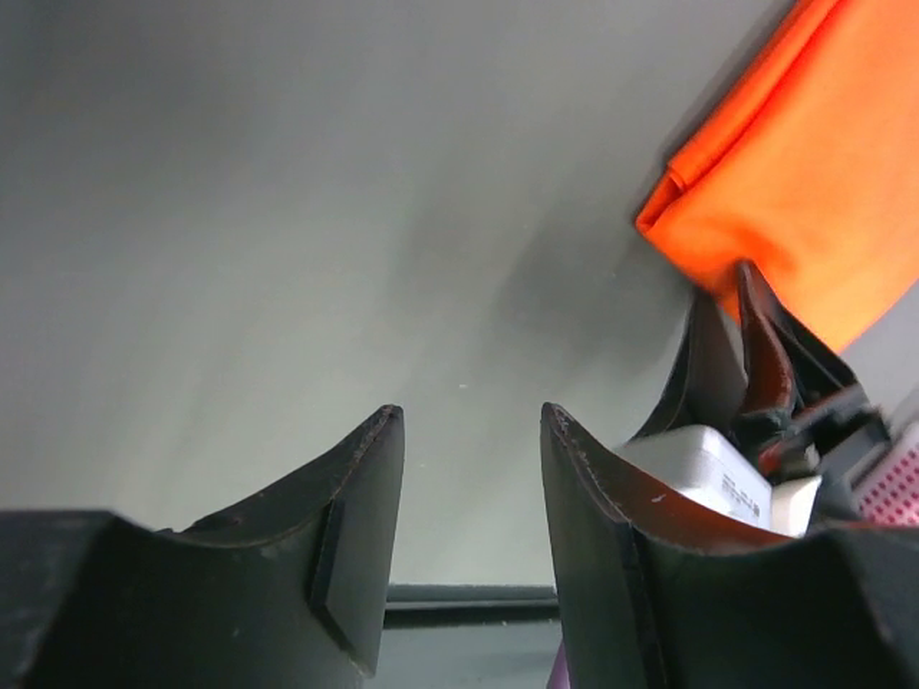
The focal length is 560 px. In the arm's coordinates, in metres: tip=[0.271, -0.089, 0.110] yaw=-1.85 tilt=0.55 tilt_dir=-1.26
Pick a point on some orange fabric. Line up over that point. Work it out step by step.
Orange fabric: at (796, 180)
Going straight down, the gripper lands at: (360, 275)
Gap right in the picture ≈ 0.198 m
Gap up in the picture ≈ 0.019 m
Picture right, in the arm's axes = (cos(yaw), sin(yaw)) = (cos(-1.85), sin(-1.85)) = (-0.276, -0.961)
Picture up, in the arm's axes = (-sin(yaw), cos(yaw)) = (0.961, -0.276)
Move = gap right × picture right + gap up × picture up = 0.198 × (-0.276, -0.961) + 0.019 × (0.961, -0.276) = (-0.036, -0.196) m
Goal = tip + move = (0.271, -0.089) + (-0.036, -0.196) = (0.235, -0.285) m
Distance to move = √((-0.036)² + (-0.196)²) = 0.199 m
Already lined up (within 0.02 m)? 0.199 ≥ 0.02, so no
